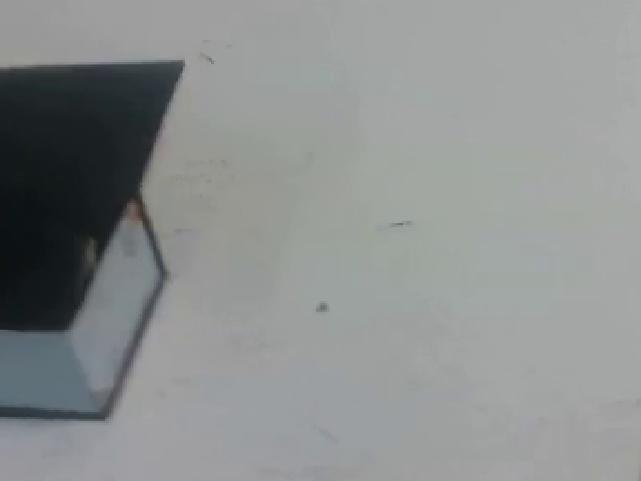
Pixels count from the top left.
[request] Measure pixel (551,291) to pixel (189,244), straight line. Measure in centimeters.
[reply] 12.9
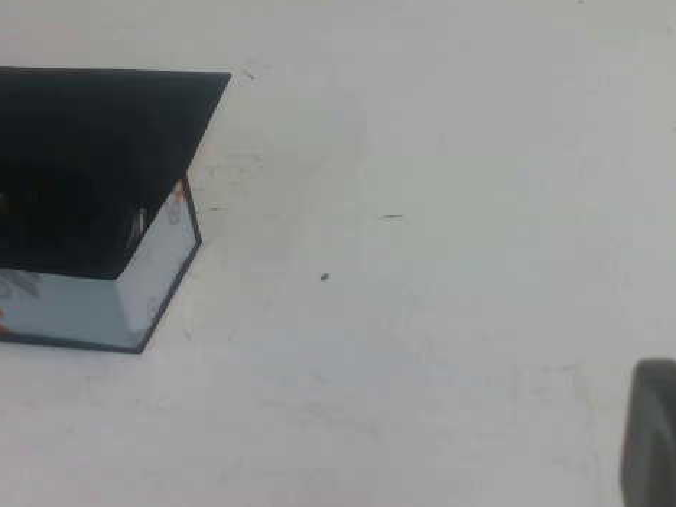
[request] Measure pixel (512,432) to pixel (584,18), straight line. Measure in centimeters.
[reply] 30.8
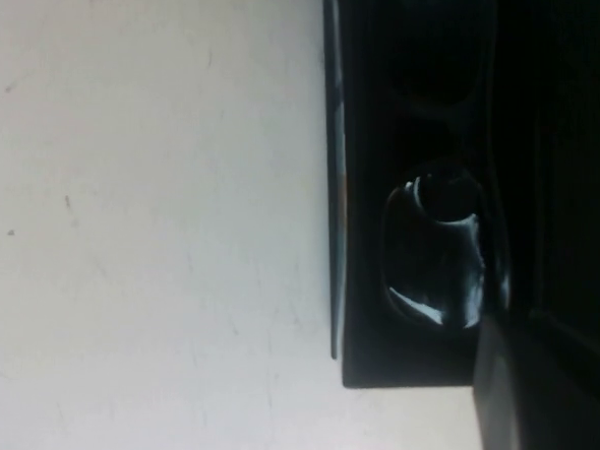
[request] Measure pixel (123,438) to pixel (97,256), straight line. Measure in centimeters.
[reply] 7.2
